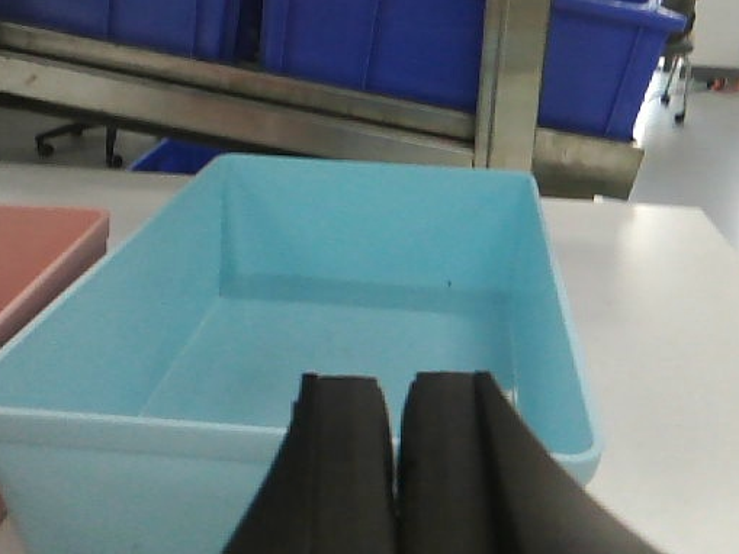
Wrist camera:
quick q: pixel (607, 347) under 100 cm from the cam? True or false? True.
